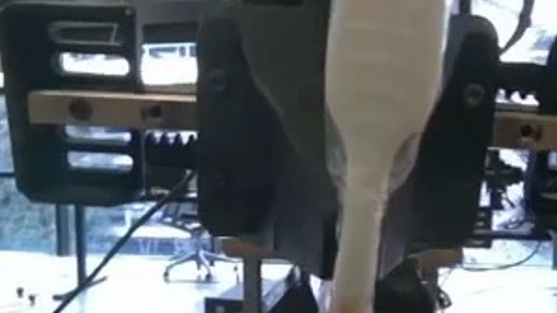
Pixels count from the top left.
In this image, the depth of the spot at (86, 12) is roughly 164 millimeters.
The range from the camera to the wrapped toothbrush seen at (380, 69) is 85 millimeters.
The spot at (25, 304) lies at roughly 4145 millimeters from the camera.
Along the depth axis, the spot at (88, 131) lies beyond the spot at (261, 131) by 27 millimeters.
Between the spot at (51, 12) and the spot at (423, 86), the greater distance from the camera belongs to the spot at (51, 12).
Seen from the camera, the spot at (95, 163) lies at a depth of 178 millimeters.
